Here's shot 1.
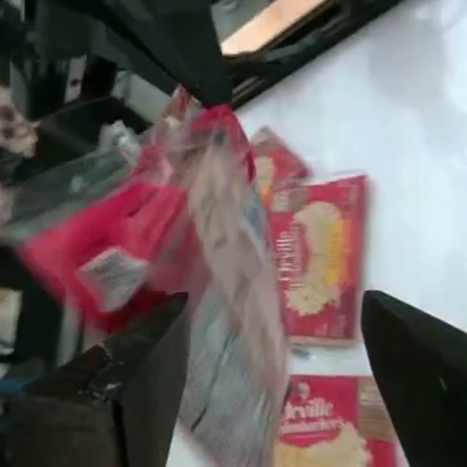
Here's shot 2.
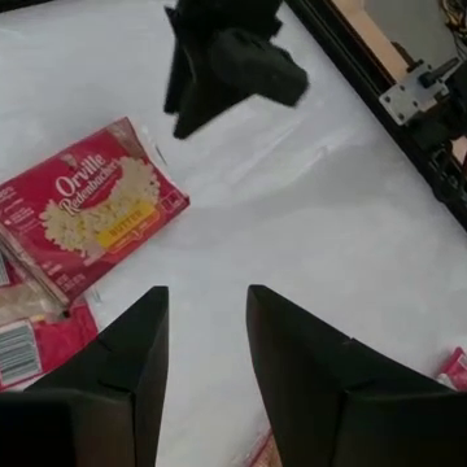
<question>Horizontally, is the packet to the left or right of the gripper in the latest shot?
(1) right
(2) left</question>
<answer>2</answer>
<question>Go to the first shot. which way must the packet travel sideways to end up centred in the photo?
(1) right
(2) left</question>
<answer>2</answer>
